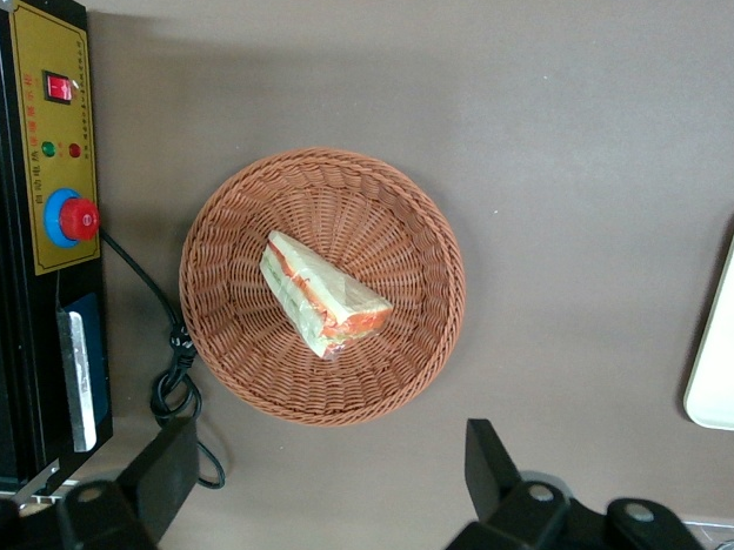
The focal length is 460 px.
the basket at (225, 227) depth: 47.5 centimetres.
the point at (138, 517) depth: 11.1 centimetres.
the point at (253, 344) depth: 52.3 centimetres.
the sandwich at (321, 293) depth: 40.9 centimetres.
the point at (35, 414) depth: 43.0 centimetres.
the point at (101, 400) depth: 51.9 centimetres.
